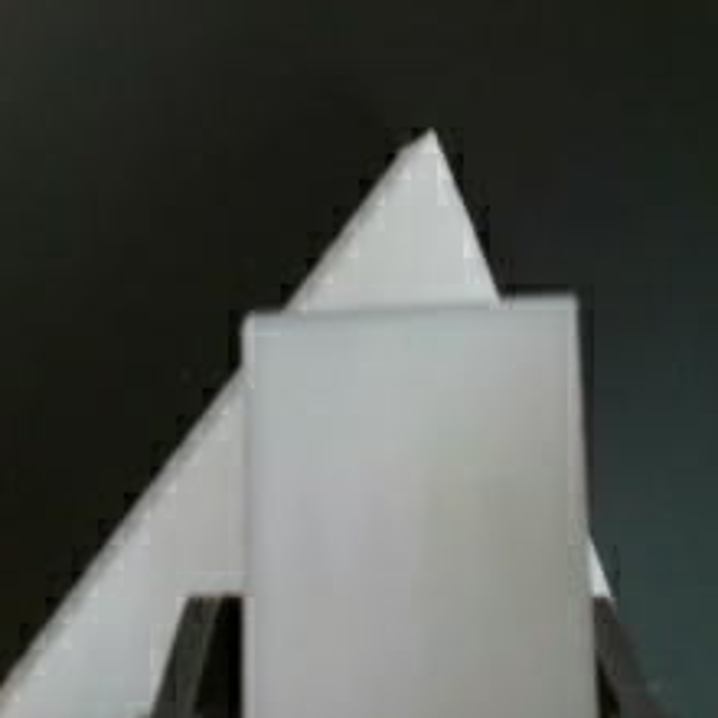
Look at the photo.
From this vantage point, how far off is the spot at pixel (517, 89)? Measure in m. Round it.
0.14 m
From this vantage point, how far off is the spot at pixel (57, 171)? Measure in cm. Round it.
12 cm
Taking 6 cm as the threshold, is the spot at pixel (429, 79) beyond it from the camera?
yes
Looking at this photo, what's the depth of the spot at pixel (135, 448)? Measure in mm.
131 mm
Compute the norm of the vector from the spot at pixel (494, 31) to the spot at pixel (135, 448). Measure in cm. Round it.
11 cm
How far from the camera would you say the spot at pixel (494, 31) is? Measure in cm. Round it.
14 cm
